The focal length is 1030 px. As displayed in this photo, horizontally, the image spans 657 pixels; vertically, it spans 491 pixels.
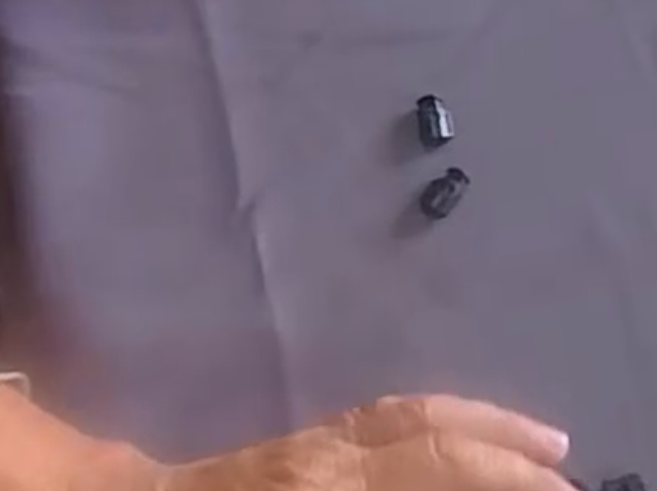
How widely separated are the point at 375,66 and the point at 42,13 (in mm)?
149

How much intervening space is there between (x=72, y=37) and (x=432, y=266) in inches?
7.39

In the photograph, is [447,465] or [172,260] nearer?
[447,465]

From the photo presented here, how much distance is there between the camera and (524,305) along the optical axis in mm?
378

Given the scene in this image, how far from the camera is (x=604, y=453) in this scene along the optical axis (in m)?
0.35

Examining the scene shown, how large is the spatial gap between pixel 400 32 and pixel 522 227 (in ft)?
0.34

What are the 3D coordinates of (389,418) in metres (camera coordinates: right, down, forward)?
(0.019, 0.054, 0.323)

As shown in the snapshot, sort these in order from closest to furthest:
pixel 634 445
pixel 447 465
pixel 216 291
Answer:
pixel 447 465, pixel 634 445, pixel 216 291

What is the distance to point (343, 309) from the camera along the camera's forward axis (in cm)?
38.4

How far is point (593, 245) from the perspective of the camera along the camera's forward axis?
384 mm

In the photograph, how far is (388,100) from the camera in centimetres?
42.0

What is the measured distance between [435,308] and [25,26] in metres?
0.22

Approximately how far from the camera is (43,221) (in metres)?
0.41

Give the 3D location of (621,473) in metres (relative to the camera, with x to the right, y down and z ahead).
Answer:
(0.100, 0.078, 0.352)

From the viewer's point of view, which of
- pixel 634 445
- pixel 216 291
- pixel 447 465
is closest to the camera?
pixel 447 465

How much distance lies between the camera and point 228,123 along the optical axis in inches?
16.59

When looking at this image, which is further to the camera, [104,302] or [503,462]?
[104,302]

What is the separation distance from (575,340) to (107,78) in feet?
0.73

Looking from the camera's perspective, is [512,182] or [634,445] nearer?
[634,445]

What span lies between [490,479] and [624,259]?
0.12 metres

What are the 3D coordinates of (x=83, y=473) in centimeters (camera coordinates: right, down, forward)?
(-7.7, 7.1, 33.3)

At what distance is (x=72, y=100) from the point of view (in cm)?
43.5

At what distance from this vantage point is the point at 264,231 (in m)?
0.40
